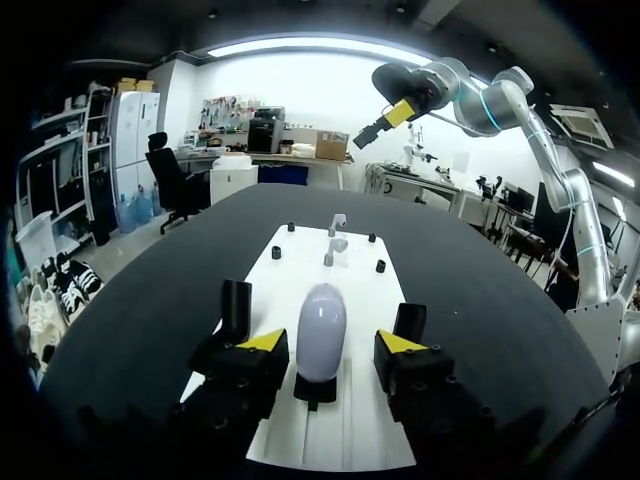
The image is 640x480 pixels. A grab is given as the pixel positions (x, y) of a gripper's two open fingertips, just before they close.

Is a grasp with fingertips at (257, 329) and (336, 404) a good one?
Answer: No

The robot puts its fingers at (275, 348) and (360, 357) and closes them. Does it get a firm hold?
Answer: Yes

